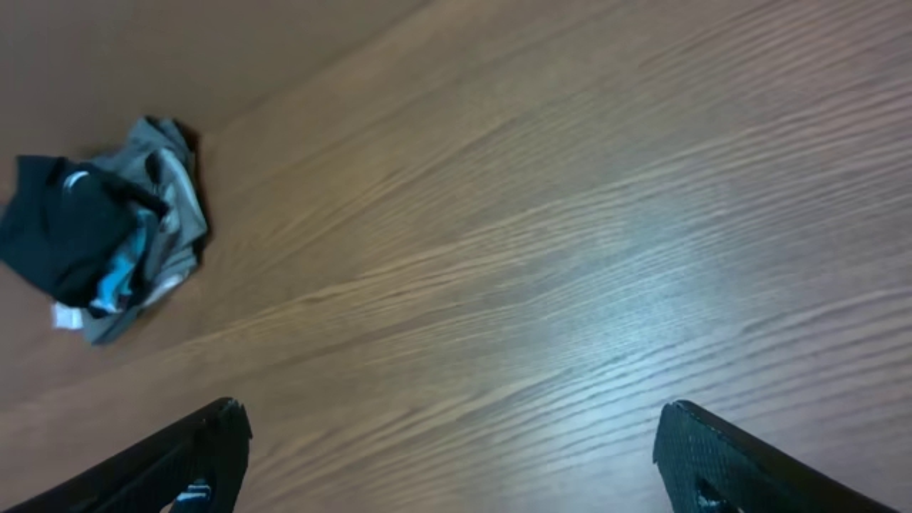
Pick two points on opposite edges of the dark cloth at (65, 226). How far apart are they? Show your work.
True span: about 17.7 cm
Endpoints: (31, 281), (100, 172)
Apparent span = sqrt((100 - 31)^2 + (281 - 172)^2) = 129 px
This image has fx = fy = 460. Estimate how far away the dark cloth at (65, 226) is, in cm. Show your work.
Distance from the camera = focal length * true span / apparent span = 460 * 17.7 / 129 = 63.1 cm
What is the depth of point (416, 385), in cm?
46.8
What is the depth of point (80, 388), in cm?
72.2
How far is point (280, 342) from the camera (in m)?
0.569
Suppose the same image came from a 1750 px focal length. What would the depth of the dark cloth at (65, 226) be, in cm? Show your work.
Distance from the camera = focal length * true span / apparent span = 1750 * 17.7 / 129 = 240.1 cm
